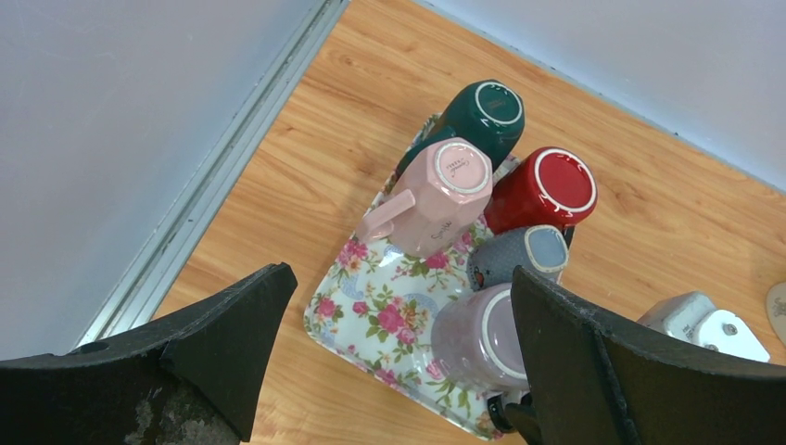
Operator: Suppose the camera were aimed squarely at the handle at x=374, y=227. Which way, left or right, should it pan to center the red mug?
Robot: Right.
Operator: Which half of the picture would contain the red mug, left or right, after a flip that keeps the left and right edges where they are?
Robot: Right.
